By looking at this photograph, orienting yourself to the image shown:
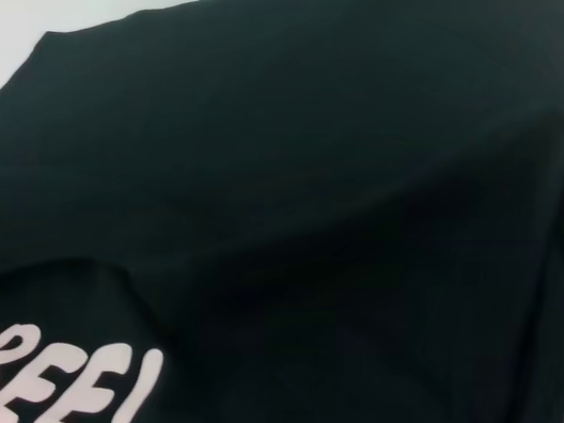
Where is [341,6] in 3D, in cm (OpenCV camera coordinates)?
(4.4, -15.0, 47.7)

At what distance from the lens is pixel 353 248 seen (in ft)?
1.01

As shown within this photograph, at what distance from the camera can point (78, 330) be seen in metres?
0.34

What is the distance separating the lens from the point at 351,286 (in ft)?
0.97

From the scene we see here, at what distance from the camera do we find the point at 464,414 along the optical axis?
0.24 m

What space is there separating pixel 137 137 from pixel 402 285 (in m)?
0.26

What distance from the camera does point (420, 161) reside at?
0.33m

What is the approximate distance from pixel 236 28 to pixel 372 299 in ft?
1.02

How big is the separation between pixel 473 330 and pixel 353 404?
0.182ft

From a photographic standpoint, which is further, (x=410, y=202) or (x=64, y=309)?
(x=64, y=309)

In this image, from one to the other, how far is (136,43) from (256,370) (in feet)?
1.28

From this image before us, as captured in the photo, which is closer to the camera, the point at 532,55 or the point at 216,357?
the point at 216,357

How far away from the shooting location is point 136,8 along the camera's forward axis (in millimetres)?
654

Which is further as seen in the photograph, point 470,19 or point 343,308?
point 470,19

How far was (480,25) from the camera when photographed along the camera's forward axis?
1.302ft

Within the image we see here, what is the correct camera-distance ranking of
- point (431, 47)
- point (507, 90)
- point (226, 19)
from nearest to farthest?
point (507, 90) → point (431, 47) → point (226, 19)

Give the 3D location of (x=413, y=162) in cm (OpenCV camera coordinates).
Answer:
(6.7, -2.5, 33.2)

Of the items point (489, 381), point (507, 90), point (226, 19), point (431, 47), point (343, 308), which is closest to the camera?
point (489, 381)

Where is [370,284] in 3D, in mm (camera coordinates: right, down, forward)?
(40, 33, 292)

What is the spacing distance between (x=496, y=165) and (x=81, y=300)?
23.0cm

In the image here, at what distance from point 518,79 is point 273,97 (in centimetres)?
15.6

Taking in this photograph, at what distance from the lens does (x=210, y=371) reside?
293mm

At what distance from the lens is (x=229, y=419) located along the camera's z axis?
27.3 centimetres
